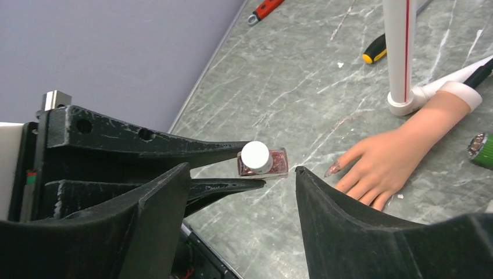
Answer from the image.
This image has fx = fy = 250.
From the camera's view, does putting your hand on the left side of the green fitting and pushing move the green fitting toward the small bottle near (262, 162)?
no
If the two objects were actually the same size, which would look smaller in the image, the small bottle near (262, 162) or the green fitting?
the green fitting
Suppose the picture is mirrored top-to-bottom. Is the small bottle near (262, 162) then to the right or left of the green fitting?
left
